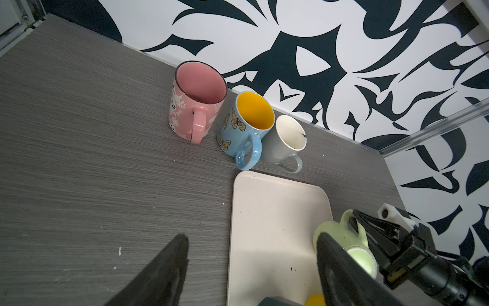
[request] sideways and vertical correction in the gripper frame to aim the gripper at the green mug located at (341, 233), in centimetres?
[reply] right: 16.9, then down: 18.5
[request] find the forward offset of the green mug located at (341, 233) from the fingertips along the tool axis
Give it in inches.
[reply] 5.9
